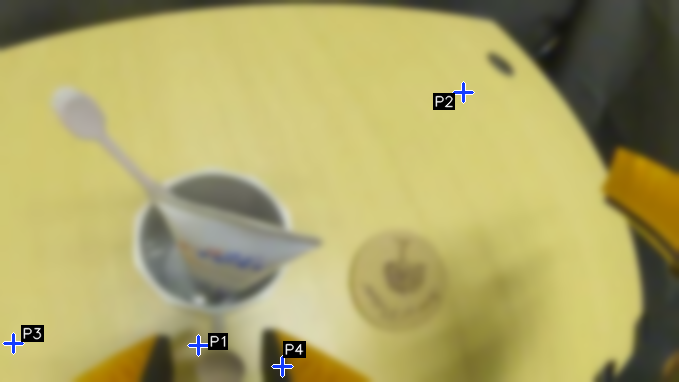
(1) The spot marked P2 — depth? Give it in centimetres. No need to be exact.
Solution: 40
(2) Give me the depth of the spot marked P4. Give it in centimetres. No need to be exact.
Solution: 11
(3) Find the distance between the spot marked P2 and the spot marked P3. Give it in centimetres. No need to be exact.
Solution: 52
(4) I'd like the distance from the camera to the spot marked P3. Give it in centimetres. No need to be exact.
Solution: 14
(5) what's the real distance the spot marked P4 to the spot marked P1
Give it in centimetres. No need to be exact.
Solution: 12
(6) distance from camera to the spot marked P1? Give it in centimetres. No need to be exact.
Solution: 20
